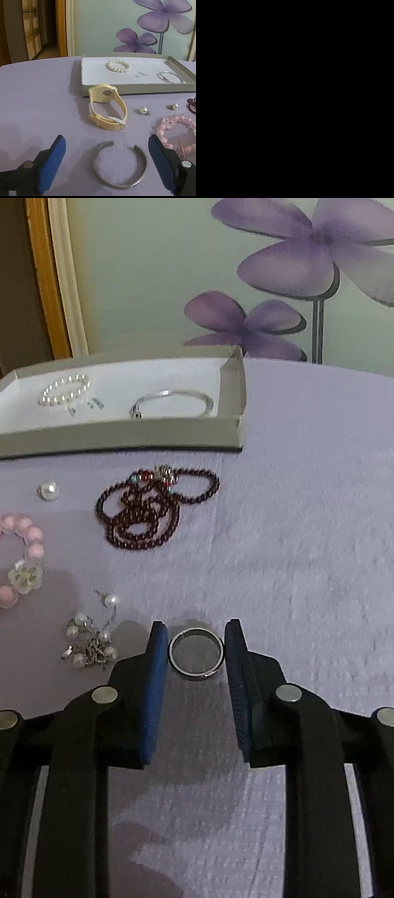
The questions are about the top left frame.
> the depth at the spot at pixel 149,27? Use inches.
It's roughly 27.3 inches from the lens.
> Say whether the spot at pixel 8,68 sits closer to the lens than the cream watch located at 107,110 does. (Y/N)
N
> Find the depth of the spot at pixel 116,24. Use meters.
About 0.680 meters.
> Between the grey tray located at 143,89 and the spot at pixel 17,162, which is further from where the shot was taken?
The grey tray located at 143,89, I'd say.
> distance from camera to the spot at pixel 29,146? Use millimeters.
167 millimeters.
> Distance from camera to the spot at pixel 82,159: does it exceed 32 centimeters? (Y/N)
N
